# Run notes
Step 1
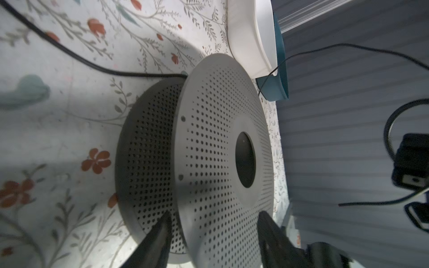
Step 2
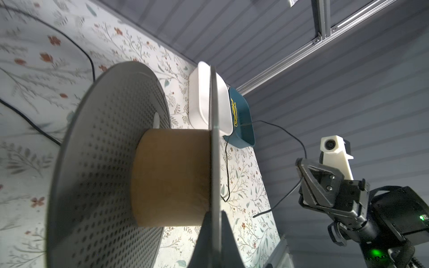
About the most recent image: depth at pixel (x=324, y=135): 63.7cm
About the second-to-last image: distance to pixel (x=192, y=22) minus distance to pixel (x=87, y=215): 12.0cm
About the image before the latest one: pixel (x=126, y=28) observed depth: 13.3cm
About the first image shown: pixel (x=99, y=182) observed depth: 10.4cm
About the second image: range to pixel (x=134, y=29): 40.9cm
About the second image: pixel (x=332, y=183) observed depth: 25.2cm
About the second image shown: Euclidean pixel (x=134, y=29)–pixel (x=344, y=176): 59.0cm
